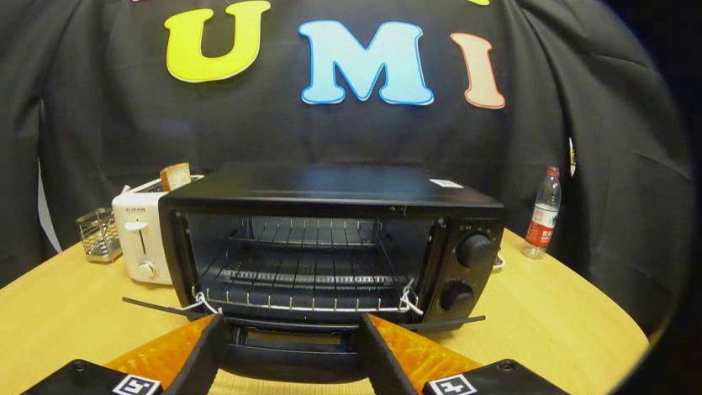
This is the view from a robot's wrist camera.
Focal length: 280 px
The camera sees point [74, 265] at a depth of 33 cm.
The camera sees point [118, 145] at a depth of 57 cm.
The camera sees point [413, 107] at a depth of 72 cm.
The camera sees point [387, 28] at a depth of 66 cm.
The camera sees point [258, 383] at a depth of 19 cm.
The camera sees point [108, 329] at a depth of 20 cm.
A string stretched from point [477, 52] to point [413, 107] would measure 37 cm.
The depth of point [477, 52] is 72 cm.
